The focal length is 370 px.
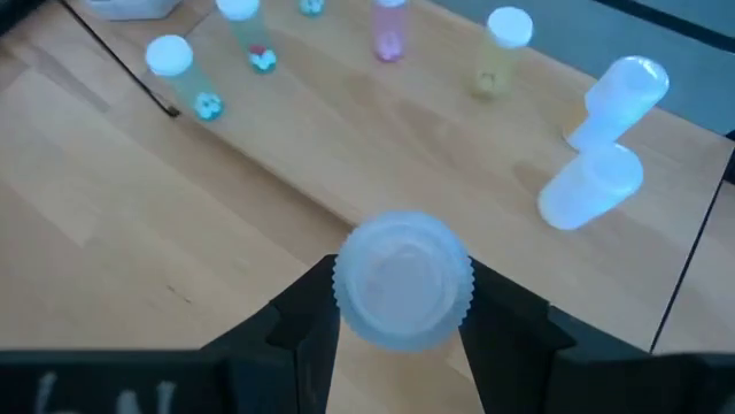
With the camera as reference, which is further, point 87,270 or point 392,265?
point 87,270

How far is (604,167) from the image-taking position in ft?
0.618

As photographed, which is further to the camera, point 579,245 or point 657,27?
point 657,27

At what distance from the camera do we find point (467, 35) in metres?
0.293

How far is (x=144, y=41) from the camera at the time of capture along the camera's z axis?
37.5cm

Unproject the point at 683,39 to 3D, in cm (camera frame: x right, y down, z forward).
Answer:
(111.8, -57.0, 129.4)

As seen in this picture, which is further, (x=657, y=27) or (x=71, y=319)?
(x=657, y=27)

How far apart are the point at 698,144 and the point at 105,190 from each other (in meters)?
0.459

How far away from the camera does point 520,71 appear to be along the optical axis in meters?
0.278

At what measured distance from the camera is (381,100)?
0.280 m

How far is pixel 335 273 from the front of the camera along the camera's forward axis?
0.284 feet

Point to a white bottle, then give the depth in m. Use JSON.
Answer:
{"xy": [402, 282], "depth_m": 0.081}

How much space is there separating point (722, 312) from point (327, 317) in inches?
12.46

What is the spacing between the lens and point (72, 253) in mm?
302

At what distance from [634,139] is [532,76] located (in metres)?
0.082

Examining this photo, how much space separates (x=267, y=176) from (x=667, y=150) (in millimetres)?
296

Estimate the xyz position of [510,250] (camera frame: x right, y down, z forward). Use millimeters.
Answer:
(91, 30, 235)

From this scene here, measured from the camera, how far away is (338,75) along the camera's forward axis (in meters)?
0.291
